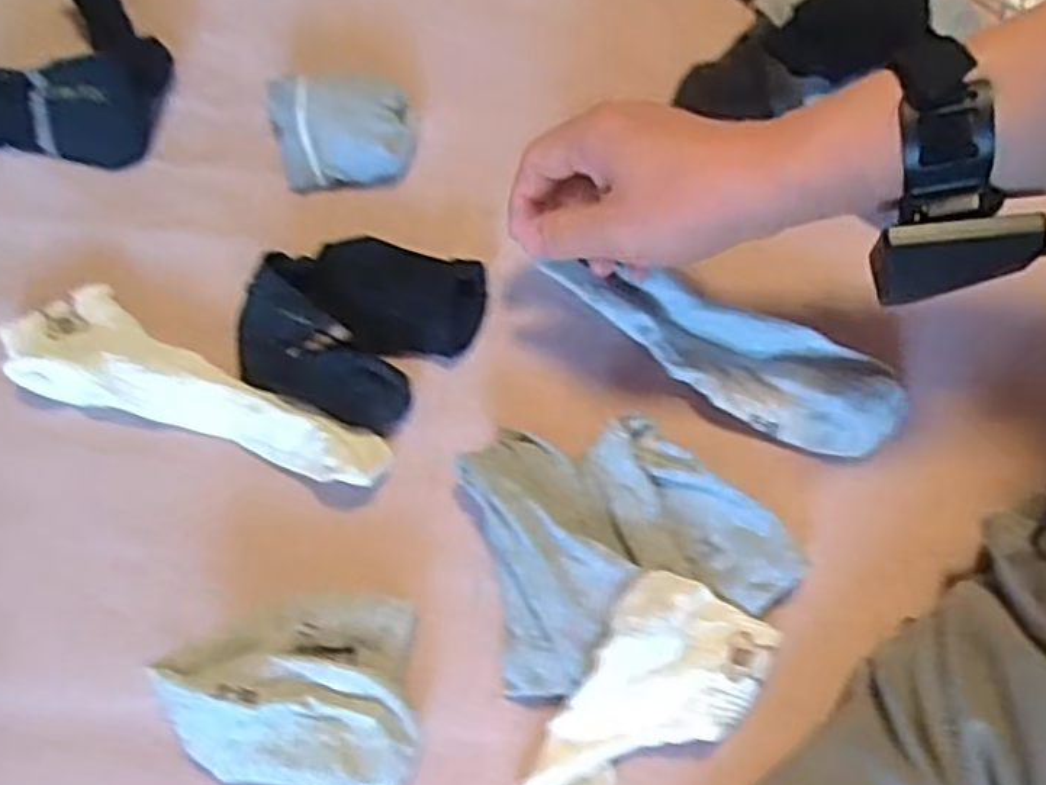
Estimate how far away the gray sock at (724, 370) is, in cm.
51.6
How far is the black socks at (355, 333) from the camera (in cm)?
51.5
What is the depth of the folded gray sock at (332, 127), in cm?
56.7
